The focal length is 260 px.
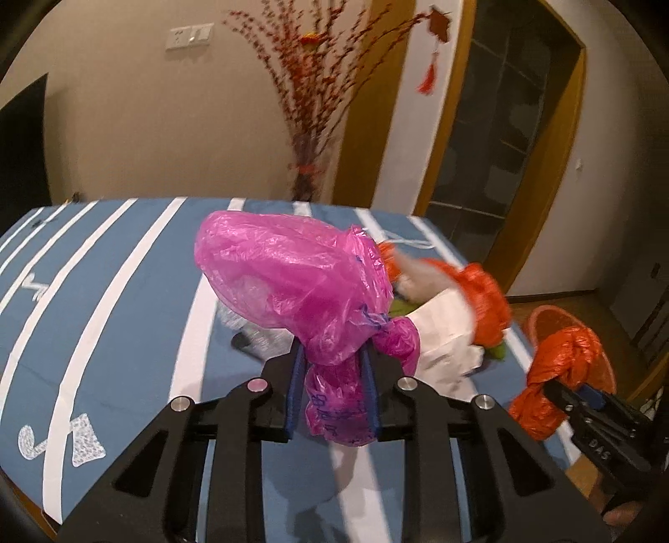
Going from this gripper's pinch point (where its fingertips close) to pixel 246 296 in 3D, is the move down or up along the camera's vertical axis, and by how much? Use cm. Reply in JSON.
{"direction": "up", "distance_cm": 2.3}

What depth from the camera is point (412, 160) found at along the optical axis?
915mm

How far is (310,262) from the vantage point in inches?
4.19

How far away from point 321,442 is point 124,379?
0.182m

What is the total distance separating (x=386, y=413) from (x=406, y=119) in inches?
39.08

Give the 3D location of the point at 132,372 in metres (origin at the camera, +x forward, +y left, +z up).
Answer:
(0.167, 0.182, -0.092)

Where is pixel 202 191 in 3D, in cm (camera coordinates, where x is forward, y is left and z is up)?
(85.1, 49.3, 30.0)

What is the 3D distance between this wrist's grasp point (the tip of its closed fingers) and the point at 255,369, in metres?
0.117

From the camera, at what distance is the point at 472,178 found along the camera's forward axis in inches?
52.16

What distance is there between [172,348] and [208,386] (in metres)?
0.057

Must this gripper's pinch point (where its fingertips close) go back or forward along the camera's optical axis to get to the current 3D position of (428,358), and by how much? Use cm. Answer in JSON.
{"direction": "forward", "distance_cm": 4.6}

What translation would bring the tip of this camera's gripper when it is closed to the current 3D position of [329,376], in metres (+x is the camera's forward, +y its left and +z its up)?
(-0.024, 0.002, -0.011)

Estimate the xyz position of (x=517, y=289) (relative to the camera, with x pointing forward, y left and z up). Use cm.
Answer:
(164.0, -143.2, -14.0)

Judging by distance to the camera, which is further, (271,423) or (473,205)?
(473,205)

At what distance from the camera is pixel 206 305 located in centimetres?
25.6

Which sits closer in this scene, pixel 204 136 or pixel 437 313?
pixel 437 313

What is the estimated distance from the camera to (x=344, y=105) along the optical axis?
0.749m

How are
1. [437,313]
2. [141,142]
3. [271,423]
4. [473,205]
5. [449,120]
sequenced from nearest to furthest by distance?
1. [271,423]
2. [437,313]
3. [141,142]
4. [449,120]
5. [473,205]

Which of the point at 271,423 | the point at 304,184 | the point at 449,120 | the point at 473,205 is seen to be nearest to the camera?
the point at 271,423

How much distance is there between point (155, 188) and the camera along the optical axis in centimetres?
78.9

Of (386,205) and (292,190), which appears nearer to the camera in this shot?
(292,190)

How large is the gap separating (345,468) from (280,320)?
0.447 feet

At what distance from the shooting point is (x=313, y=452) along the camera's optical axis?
0.520ft

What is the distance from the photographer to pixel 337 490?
0.443ft

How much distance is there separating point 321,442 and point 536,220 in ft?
5.789

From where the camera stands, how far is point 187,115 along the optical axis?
0.665 meters

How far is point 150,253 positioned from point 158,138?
2.285 feet
